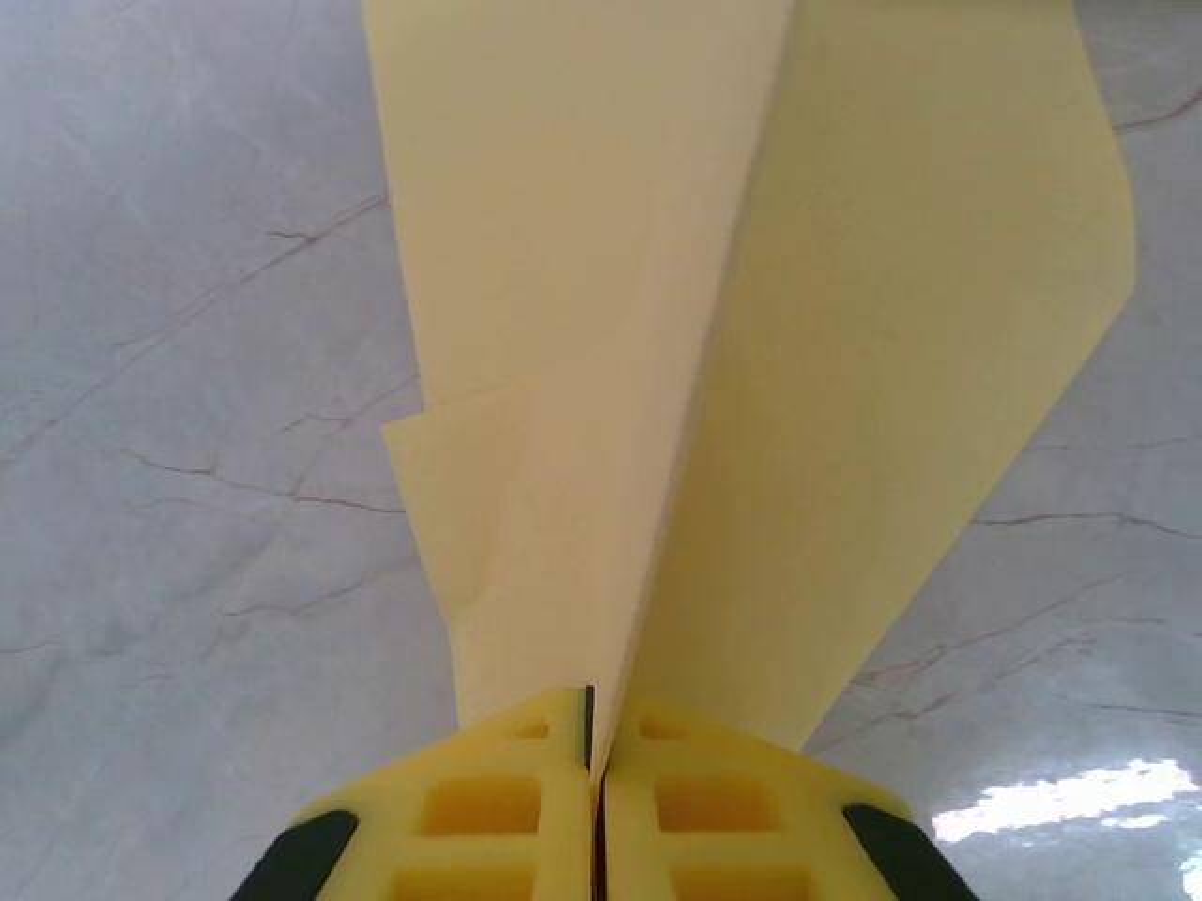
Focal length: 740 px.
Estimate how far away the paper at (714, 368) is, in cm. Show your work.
Physical span ~ 9.1 cm
Edges: (422, 383), (1088, 349)
Apparent span = sqrt((1088 - 422)**2 + (383 - 349)**2) = 667 px
Distance = focal length * physical span / apparent span = 740 * 9.1 / 667 = 10.1 cm
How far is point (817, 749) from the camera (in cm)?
9.9
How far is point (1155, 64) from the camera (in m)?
0.10
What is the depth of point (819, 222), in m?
0.10
